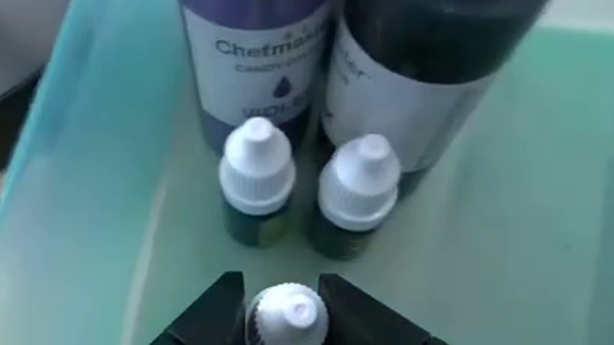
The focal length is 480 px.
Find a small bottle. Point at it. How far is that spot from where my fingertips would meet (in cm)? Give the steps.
Where the fingertips would meet: at (290, 300), depth ≈ 11.0 cm
Small bottle: at (257, 165), depth ≈ 9.8 cm
Forward = object depth - fingertip depth = 9.8 - 11.0 = -1.2 cm
Right of the fingertips ≈ -0.8 cm
Down from the fingertips ≈ -2.9 cm
Distance = √(forward² + right² + down²) = √((-1.2)² + (-0.8)² + (-2.9)²) = 3.2 cm
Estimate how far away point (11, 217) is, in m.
0.146
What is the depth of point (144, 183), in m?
0.149
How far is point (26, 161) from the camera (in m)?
0.148
